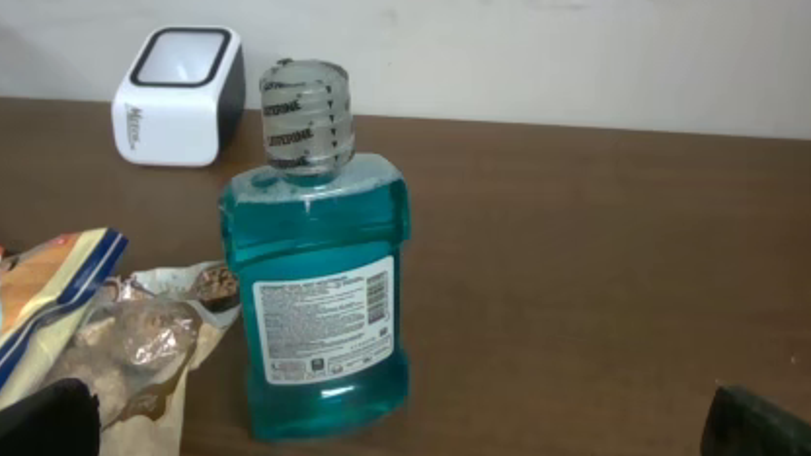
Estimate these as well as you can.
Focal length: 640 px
how far do the fingers have to go forward to get to the blue mouthwash bottle
0.141 m
The blue mouthwash bottle, left or right of the fingertips, and how much?
Left: 0.032 m
